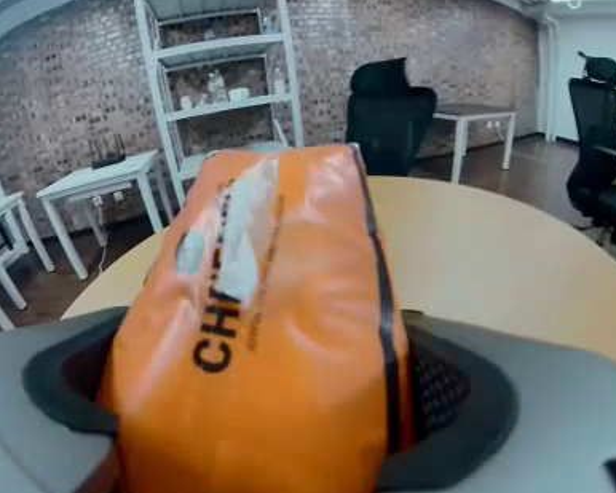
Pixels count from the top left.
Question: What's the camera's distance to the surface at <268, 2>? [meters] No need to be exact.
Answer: around 1.31 m

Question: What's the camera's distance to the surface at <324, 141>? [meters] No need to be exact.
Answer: around 2.16 m

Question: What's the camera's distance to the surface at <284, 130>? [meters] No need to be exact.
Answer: around 1.97 m

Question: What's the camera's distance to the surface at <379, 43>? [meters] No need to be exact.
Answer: around 1.83 m

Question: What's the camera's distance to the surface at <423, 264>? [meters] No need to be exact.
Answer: around 0.40 m

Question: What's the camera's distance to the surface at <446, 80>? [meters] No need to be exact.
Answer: around 2.29 m

